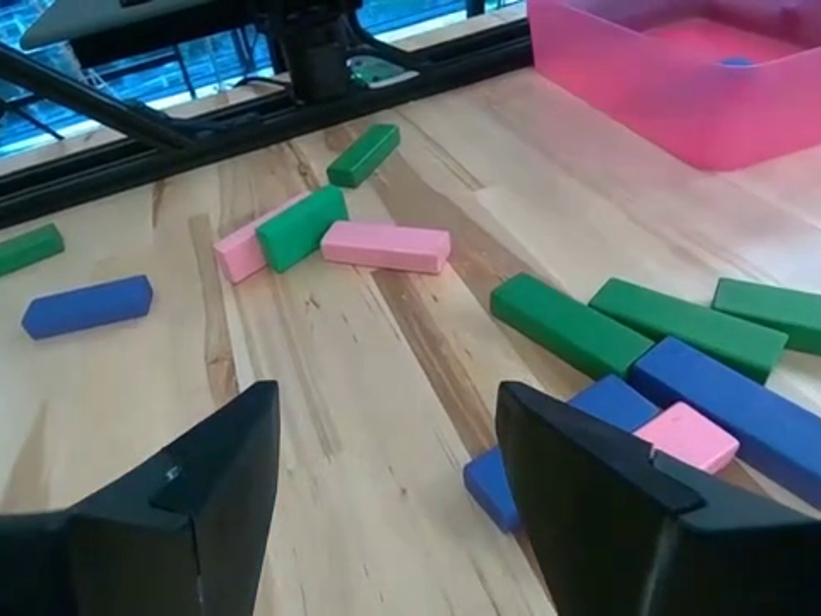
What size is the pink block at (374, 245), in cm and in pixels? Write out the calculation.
True span ≈ 7.7 cm
Opposite edges: (322, 240), (448, 253)
Span in pixels = √((448 − 322)² + (253 − 240)²) = 127 px
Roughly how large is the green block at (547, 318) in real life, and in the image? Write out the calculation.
True span ≈ 7.1 cm
Opposite edges: (495, 291), (631, 364)
Span in pixels = √((631 − 495)² + (364 − 291)²) = 154 px
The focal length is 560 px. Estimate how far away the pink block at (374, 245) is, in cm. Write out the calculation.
Depth = focal length × true span / span in pixels = 560 × 7.7 / 127 = 34.0 cm
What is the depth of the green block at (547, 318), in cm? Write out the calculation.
Depth = focal length × true span / span in pixels = 560 × 7.1 / 154 = 25.8 cm
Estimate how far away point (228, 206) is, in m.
0.425
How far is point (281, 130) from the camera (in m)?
0.489
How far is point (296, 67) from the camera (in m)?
0.477
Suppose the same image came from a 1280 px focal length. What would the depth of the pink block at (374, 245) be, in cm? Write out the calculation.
Depth = focal length × true span / span in pixels = 1280 × 7.7 / 127 = 77.6 cm
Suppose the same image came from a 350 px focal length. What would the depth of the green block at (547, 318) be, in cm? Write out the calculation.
Depth = focal length × true span / span in pixels = 350 × 7.1 / 154 = 16.1 cm
